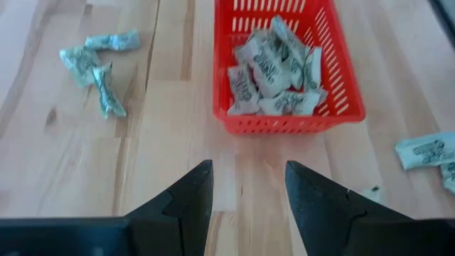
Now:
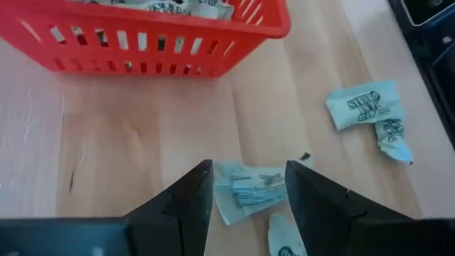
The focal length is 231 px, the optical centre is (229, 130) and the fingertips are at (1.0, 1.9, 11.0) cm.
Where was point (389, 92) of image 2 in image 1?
[452, 142]
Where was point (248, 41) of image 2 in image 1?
[337, 121]
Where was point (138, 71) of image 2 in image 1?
[273, 132]
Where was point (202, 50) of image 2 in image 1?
[307, 124]
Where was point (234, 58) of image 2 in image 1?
[328, 126]
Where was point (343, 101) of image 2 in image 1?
[409, 148]
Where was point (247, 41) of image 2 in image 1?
[336, 121]
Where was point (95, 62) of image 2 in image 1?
[252, 129]
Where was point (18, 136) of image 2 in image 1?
[217, 165]
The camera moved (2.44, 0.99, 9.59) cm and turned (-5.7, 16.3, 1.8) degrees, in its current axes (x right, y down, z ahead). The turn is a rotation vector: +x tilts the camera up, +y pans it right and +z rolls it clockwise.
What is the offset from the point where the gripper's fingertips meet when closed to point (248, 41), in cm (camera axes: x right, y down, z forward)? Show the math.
Same point in image 1: (337, 121)
Lens distortion: small
Without the rotation = (337, 121) rotated by (5.7, -16.3, -1.8) degrees = (265, 97)
Shift in y = 97 - 41 = 56 px
Pixels from centre = 97 - 130 = -33 px
Depth = (focal length × move down - pixels from centre × move ahead) / shift = (231 × 0.99 - (-33) × 9.59) / 56 = (228.69 - (-316.47)) / 56 = 545.16 / 56 = 9.7 cm
Right of the camera = (x - centre x) × depth / focal length = (248 - 229) × 9.7 / 231 = 0.8 cm
Down from the camera = (y - centre y) × depth / focal length = (41 - 130) × 9.7 / 231 = -3.7 cm
Offset = (right, down, depth) - fingertips = (0.8, -3.7, 9.7) - (1.0, 1.9, 11.0) = (-0.2, -5.6, -1.3) cm
Is that point where the fingertips would close? no
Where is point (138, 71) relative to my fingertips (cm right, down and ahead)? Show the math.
Same point in image 1: (273, 132)
Lens distortion: small
Without the rotation = (273, 132) rotated by (5.7, -16.3, -1.8) degrees = (206, 109)
Shift in x = 206 - 138 = 68 px
Pixels from centre = 206 - 229 = -23 px
Depth = (focal length × move right - pixels from centre × move ahead) / shift = (231 × 2.44 - (-23) × 9.59) / 68 = (563.64 - (-220.57)) / 68 = 784.21 / 68 = 11.5 cm
Right of the camera = (x - centre x) × depth / focal length = (138 - 229) × 11.5 / 231 = -4.5 cm
Down from the camera = (y - centre y) × depth / focal length = (71 - 130) × 11.5 / 231 = -2.9 cm
Offset = (right, down, depth) - fingertips = (-4.5, -2.9, 11.5) - (1.0, 1.9, 11.0) = (-5.5, -4.8, 0.5) cm
Is that point where the fingertips would close? no
